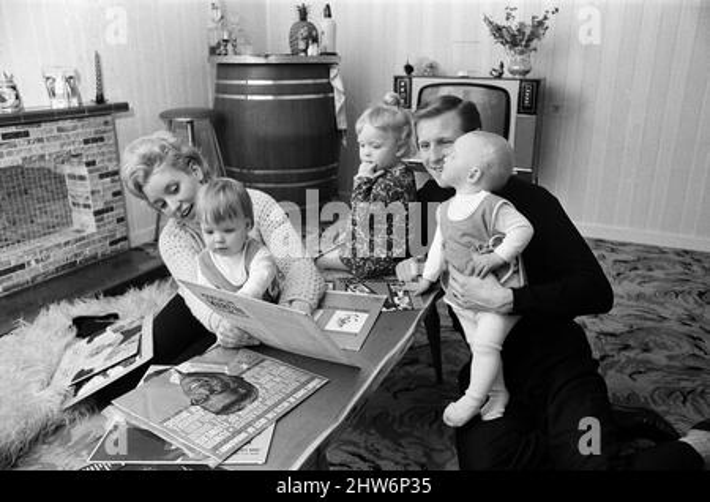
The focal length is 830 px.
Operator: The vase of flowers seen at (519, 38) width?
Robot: approx. 0.29m
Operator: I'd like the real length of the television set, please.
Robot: approx. 0.68m
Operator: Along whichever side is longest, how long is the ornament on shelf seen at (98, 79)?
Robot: approx. 0.21m
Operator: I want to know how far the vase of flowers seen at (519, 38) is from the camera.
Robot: approx. 3.66m
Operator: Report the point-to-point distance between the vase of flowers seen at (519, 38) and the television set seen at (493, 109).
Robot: approx. 0.33m
